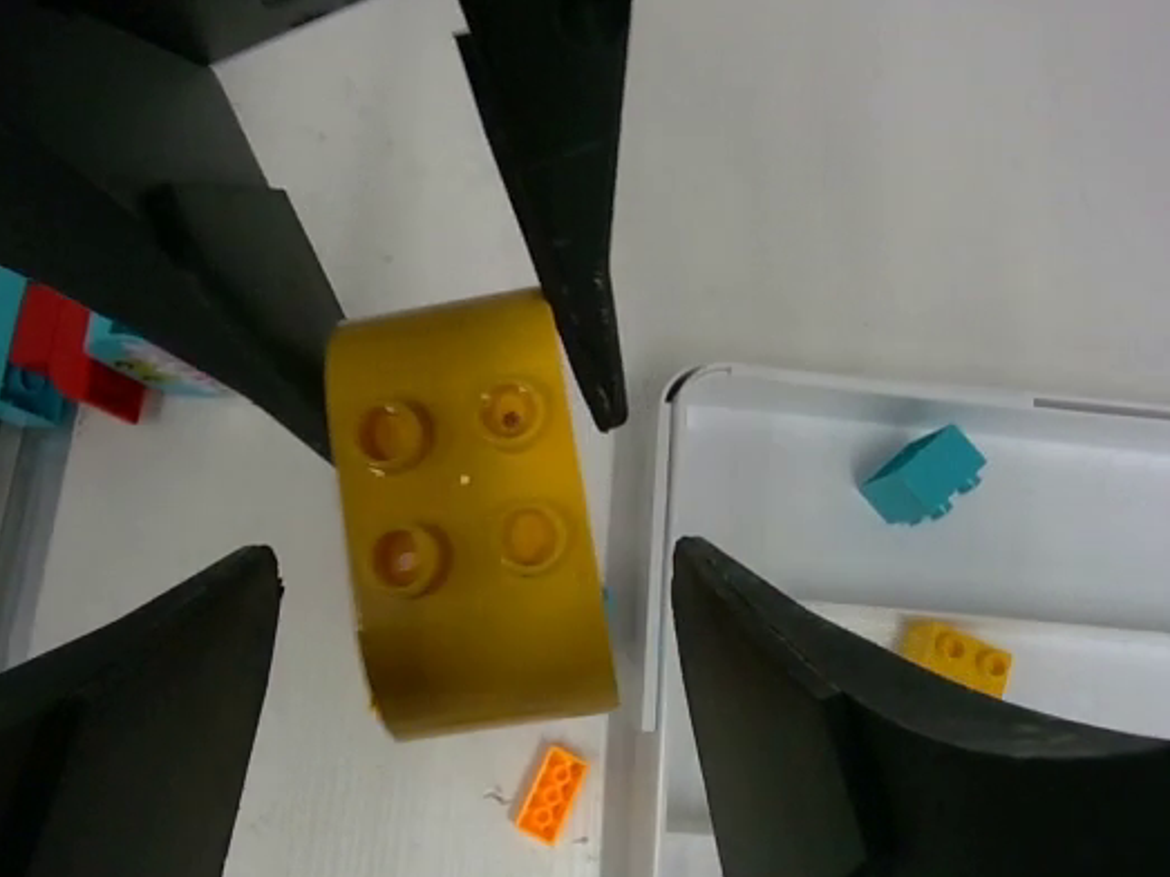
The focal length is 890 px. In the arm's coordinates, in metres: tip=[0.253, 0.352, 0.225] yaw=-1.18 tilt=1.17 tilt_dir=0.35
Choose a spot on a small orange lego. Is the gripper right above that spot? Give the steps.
Small orange lego: pixel (553, 790)
Where the gripper would land: (474, 563)
Offset right in the picture ~ 0.040 m
Offset up in the picture ~ -0.050 m
Picture right, in the arm's axes = (cos(yaw), sin(yaw)) = (cos(-1.18), sin(-1.18)) = (0.381, -0.925)
Picture up, in the arm's axes = (-sin(yaw), cos(yaw)) = (0.925, 0.381)
Move = offset right * picture right + offset up * picture up = 0.040 * (0.381, -0.925) + (-0.050) * (0.925, 0.381) = (-0.031, -0.056) m
Target = tip + move = (0.253, 0.352) + (-0.031, -0.056) = (0.222, 0.296) m
Distance to move = sqrt((-0.031)**2 + (-0.056)**2) = 0.064 m
Lined up (within 0.02 m)? 0.064 >= 0.02, so no
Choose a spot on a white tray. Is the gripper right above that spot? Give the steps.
White tray: pixel (1074, 560)
Where the gripper would land: (474, 563)
Offset right in the picture ~ 0.250 m
Offset up in the picture ~ 0.033 m
Picture right, in the arm's axes = (cos(yaw), sin(yaw)) = (cos(-1.18), sin(-1.18)) = (0.381, -0.925)
Picture up, in the arm's axes = (-sin(yaw), cos(yaw)) = (0.925, 0.381)
Move = offset right * picture right + offset up * picture up = 0.250 * (0.381, -0.925) + 0.033 * (0.925, 0.381) = (0.126, -0.219) m
Target = tip + move = (0.253, 0.352) + (0.126, -0.219) = (0.379, 0.133) m
Distance to move = sqrt(0.126**2 + (-0.219)**2) = 0.253 m
Lined up (within 0.02 m)? 0.253 >= 0.02, so no
